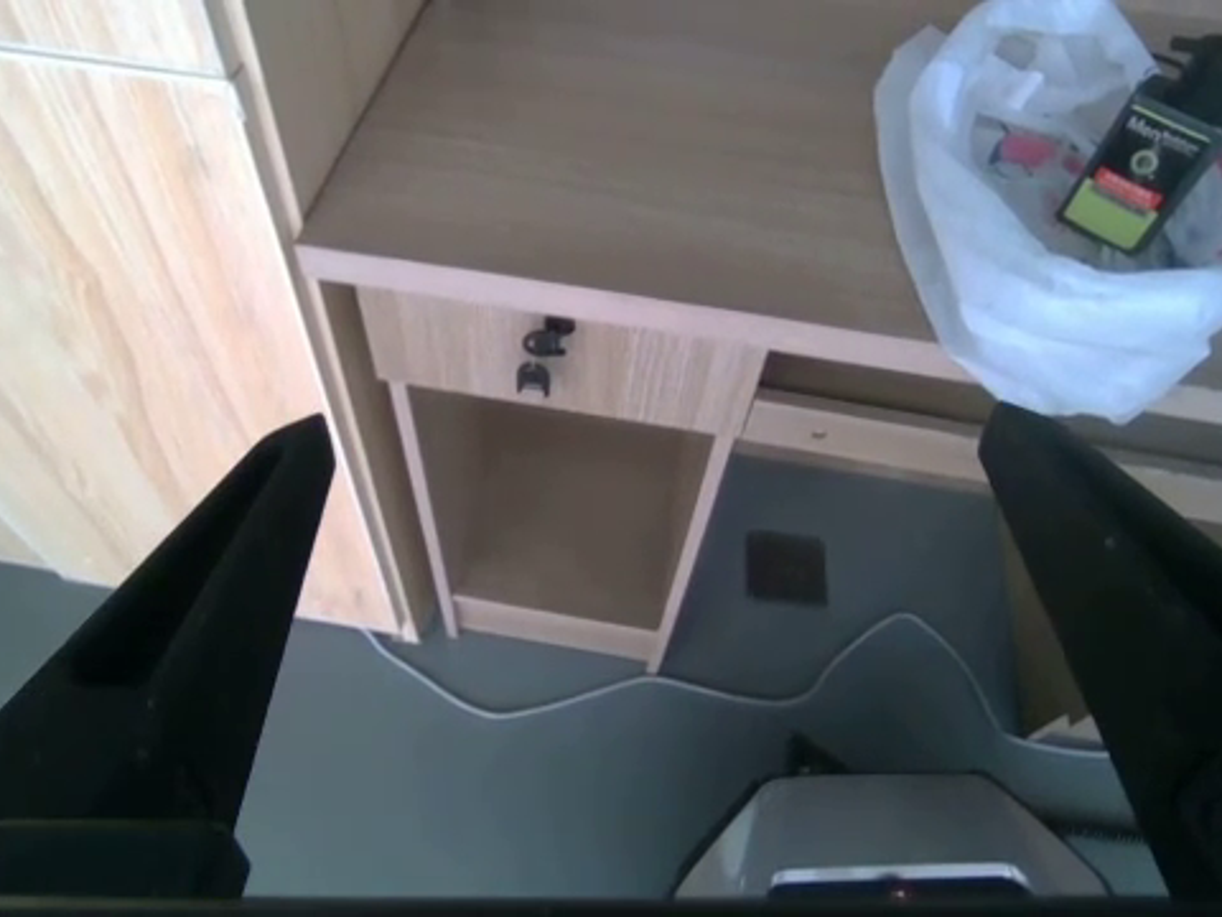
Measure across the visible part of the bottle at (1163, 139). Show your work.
True size ≈ 6.0 cm
Edges: (1123, 110), (1206, 170)
Size in the image = √((1206 − 1123)² + (170 − 110)²) = 102 px
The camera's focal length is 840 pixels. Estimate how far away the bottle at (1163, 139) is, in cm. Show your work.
Depth = focal length × true size ÷ size in the image = 840 × 6.0 ÷ 102 = 49.4 cm
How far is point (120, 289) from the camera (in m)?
0.565
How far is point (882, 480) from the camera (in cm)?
125.0
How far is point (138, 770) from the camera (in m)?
0.078
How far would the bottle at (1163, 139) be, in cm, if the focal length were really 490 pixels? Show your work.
Depth = focal length × true size ÷ size in the image = 490 × 6.0 ÷ 102 = 28.8 cm
